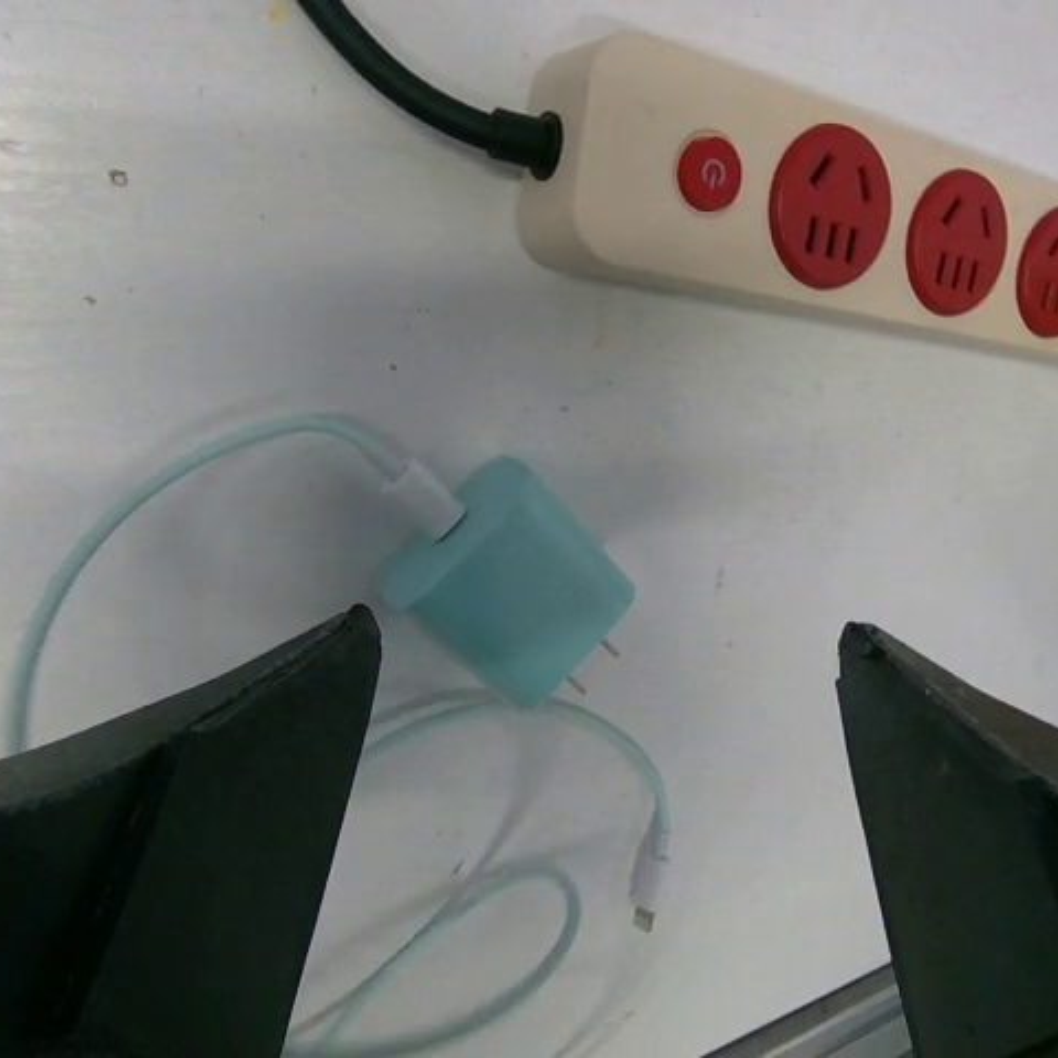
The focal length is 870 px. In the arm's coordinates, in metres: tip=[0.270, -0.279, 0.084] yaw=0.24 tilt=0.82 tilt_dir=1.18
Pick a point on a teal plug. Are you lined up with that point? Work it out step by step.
Teal plug: at (519, 589)
Going straight down, the gripper lands at: (501, 571)
Error right in the image ≈ 0.004 m
Error up in the image ≈ -0.004 m
Image right, in the arm's axes = (cos(yaw), sin(yaw)) = (cos(0.24), sin(0.24)) = (0.971, 0.238)
Image up, in the arm's axes = (-sin(yaw), cos(yaw)) = (-0.238, 0.971)
Move = error right · image right + error up · image up = 0.004 · (0.971, 0.238) + (-0.004) · (-0.238, 0.971) = (0.005, -0.003) m
New position = tip + move = (0.270, -0.279) + (0.005, -0.003) = (0.275, -0.282) m
Distance to move = √(0.005² + (-0.003)²) = 0.006 m
Lined up (within 0.02 m)? 0.006 < 0.02, so yes
